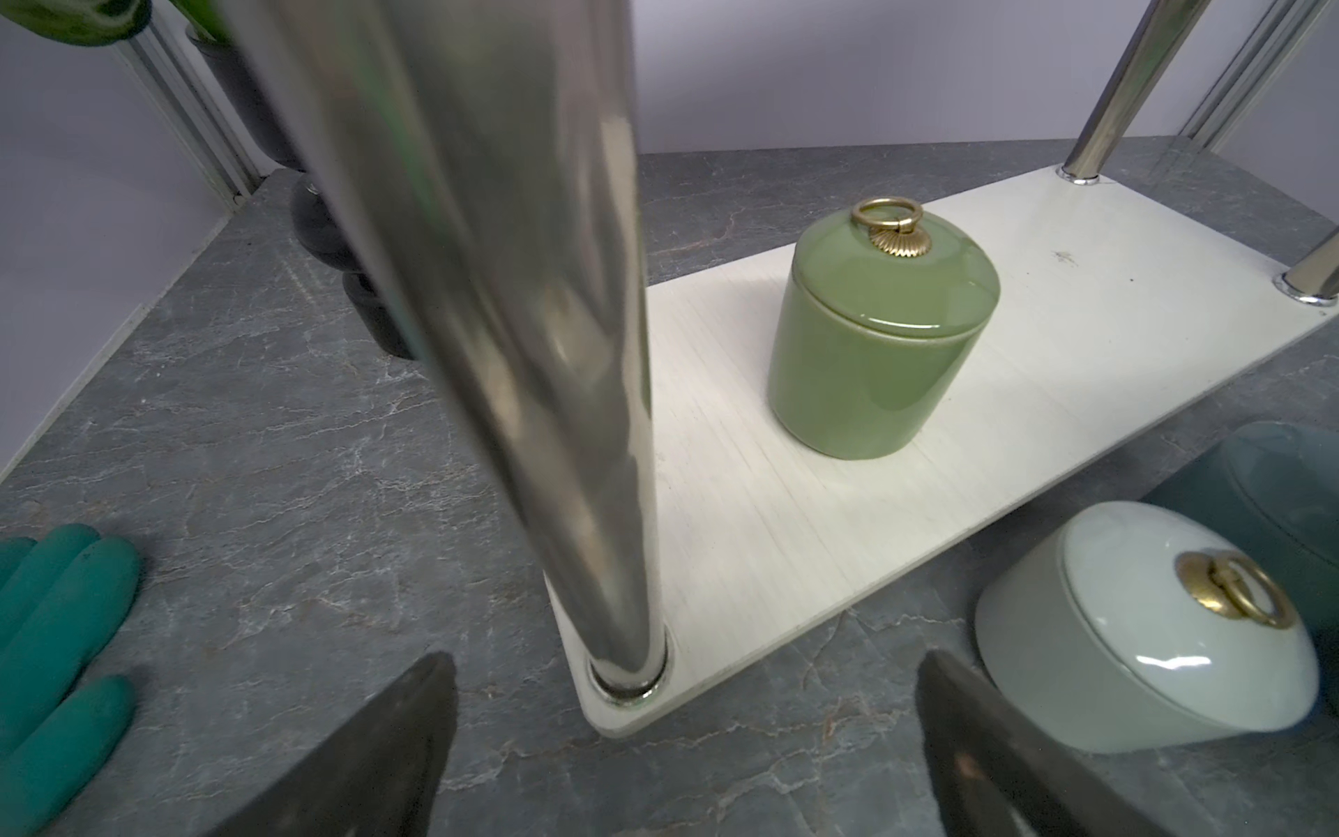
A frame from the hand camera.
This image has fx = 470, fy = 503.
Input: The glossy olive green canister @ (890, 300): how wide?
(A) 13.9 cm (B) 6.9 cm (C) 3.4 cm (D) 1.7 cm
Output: B
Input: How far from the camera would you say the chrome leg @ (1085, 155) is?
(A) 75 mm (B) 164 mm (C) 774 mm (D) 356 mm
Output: D
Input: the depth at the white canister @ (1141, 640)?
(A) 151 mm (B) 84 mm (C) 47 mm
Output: A
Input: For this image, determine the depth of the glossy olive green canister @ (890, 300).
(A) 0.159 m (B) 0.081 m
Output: A
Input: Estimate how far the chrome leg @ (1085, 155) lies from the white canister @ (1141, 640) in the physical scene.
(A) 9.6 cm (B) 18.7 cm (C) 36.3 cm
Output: C
